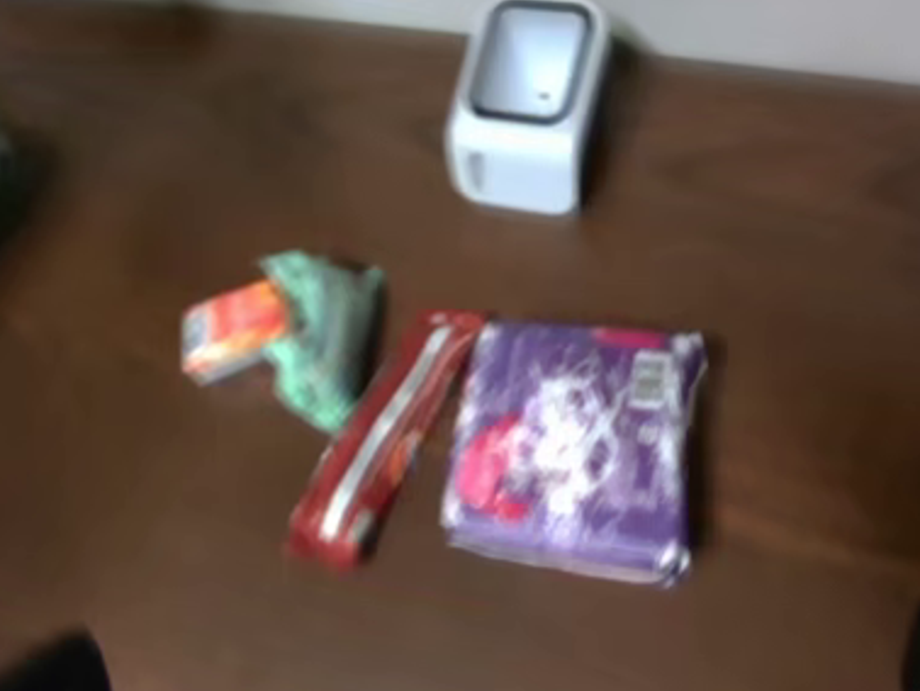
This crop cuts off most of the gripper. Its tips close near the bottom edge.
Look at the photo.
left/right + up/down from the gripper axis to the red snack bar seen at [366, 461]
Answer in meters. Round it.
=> 0.07 meters to the left; 0.15 meters down
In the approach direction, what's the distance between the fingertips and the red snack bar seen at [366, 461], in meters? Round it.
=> 0.33 meters
